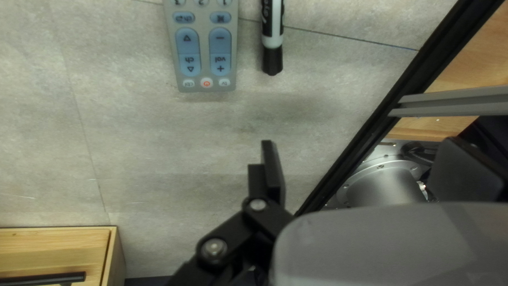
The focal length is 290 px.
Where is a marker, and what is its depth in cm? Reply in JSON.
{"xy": [270, 15], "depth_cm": 19.6}
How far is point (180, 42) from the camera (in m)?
0.20
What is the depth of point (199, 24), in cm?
18.8
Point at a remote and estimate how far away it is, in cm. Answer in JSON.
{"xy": [202, 20], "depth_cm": 18.6}
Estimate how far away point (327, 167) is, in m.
0.38
